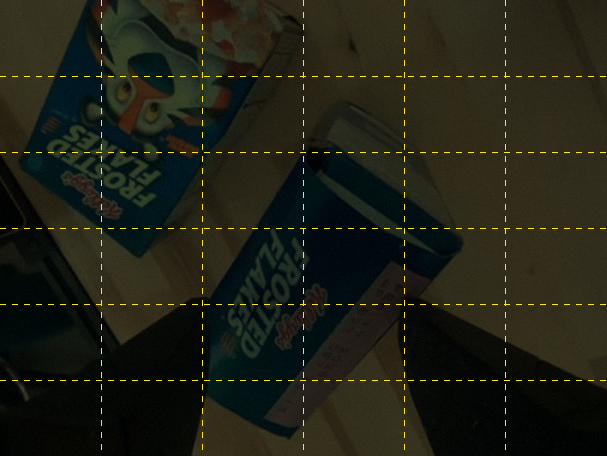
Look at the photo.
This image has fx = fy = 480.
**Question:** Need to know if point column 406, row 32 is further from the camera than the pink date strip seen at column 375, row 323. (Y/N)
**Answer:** Y

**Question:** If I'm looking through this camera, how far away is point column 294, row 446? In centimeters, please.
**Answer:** ~27.7 cm

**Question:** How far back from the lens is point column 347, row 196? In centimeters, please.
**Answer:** ~9.8 cm

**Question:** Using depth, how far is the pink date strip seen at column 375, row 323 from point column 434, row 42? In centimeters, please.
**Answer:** ~13.8 cm

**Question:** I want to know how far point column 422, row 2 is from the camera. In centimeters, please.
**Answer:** ~19.5 cm

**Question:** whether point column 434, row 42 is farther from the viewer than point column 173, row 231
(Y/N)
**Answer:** N

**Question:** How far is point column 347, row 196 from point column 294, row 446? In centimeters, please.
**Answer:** ~22.5 cm

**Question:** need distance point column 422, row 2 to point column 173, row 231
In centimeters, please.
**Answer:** ~15.6 cm

